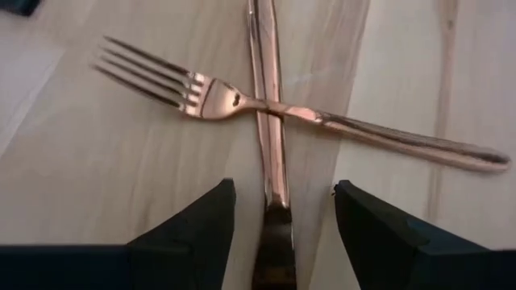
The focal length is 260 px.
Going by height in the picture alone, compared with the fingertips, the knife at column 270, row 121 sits higher.
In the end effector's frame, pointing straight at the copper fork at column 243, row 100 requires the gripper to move up.
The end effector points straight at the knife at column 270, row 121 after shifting 0.6cm to the left and 2.7cm up.
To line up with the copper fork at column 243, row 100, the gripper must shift left.
